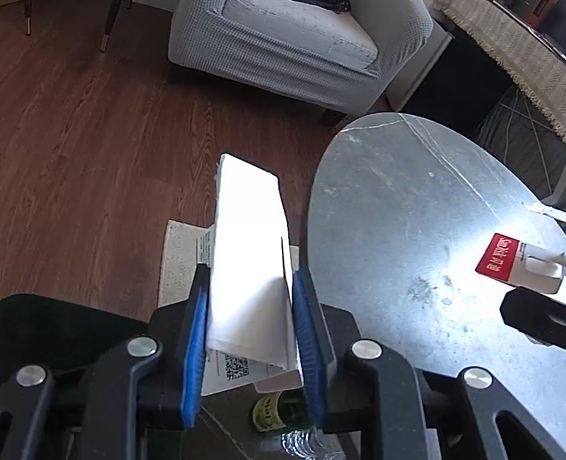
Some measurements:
Operator: What distance separates the green-labelled bottle near (273, 413) from the camera (centimetres)? Just the number.
Robot: 43.9
Operator: From the camera, how far is the QR code near (233, 366) (centimetres)? Just the number.
Robot: 13.1
Operator: Quick one: depth of the dark wood floor near (41, 156) (centimetres)? Just the number.
Robot: 73.0
Operator: Work out how far point (201, 119) is from the camera's viewpoint. In centimetres, please. Just the number.
Robot: 104.3
Operator: From the round grey marble-look table near (413, 217), how far is the QR code near (233, 366) (centimetres)? Just the number.
Robot: 20.1
